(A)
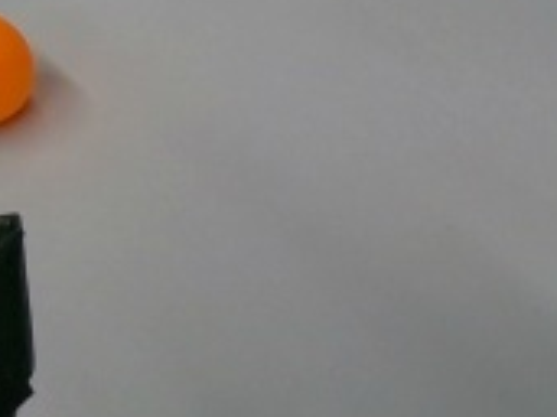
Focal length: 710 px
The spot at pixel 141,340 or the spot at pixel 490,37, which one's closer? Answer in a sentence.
In this photo, of the spot at pixel 490,37 and the spot at pixel 141,340, the one closer to the camera is the spot at pixel 141,340.
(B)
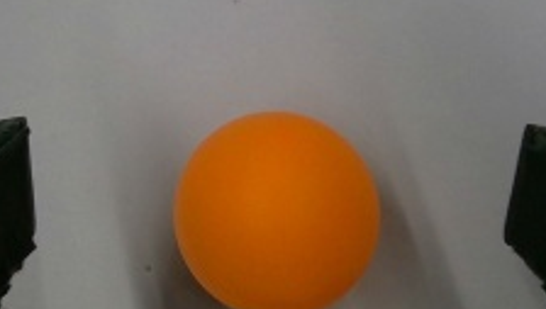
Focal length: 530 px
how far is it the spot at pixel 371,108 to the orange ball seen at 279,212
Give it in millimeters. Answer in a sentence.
The estimated distance from the orange ball seen at 279,212 to the spot at pixel 371,108 is 53 millimetres.
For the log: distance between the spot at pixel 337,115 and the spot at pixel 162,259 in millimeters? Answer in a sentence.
The real-world distance between the spot at pixel 337,115 and the spot at pixel 162,259 is approximately 55 millimetres.
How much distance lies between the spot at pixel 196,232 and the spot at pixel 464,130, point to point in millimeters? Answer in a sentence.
Measured in 3D, the distance from the spot at pixel 196,232 to the spot at pixel 464,130 is 72 millimetres.
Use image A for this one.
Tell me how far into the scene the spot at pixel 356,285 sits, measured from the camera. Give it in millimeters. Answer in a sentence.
Looking through the camera, the spot at pixel 356,285 is about 210 millimetres away.
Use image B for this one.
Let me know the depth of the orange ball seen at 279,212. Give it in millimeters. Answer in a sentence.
Measured from the camera, the orange ball seen at 279,212 is 91 millimetres away.
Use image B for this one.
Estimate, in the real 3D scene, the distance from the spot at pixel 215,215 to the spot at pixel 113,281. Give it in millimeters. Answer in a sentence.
The segment joining the spot at pixel 215,215 and the spot at pixel 113,281 has a length of 44 millimetres.
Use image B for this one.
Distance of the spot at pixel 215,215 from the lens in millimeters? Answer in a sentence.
From the lens, the spot at pixel 215,215 is about 95 millimetres away.
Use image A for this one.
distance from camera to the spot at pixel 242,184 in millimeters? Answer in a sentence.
The z-distance from the camera to the spot at pixel 242,184 is 235 millimetres.
